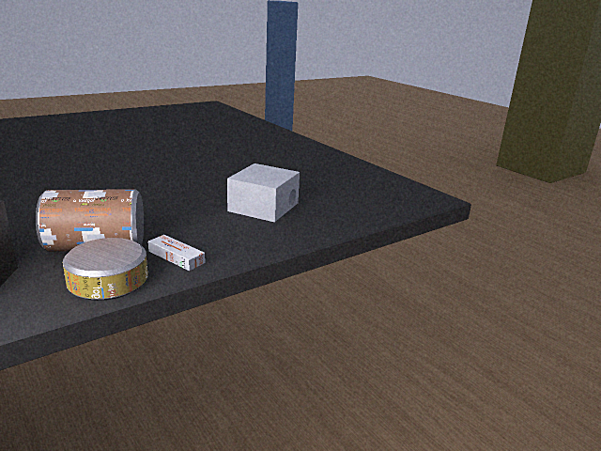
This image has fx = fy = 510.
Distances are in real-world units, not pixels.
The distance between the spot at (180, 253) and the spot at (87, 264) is 11 centimeters.
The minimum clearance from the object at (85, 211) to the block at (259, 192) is 13 centimeters.
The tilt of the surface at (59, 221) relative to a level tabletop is 67°.
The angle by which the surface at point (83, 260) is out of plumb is 90°.
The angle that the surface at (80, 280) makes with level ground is 89°.
